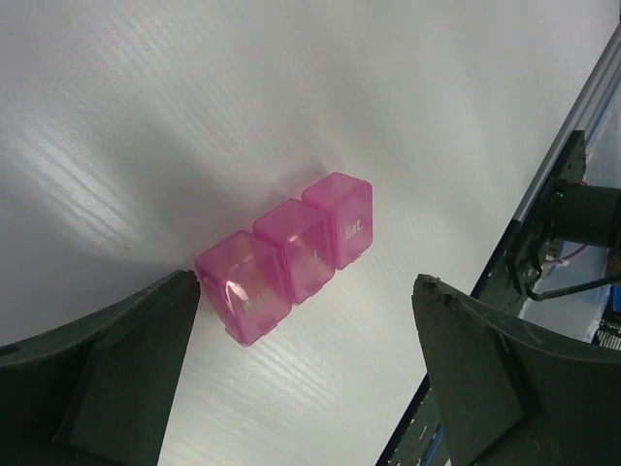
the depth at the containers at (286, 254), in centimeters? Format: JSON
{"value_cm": 14.7}
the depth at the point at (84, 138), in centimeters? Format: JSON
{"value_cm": 11.8}
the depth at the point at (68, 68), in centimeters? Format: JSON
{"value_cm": 11.1}
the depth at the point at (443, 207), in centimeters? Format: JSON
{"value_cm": 27.8}
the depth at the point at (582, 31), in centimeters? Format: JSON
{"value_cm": 39.8}
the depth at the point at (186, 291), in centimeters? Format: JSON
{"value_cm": 13.7}
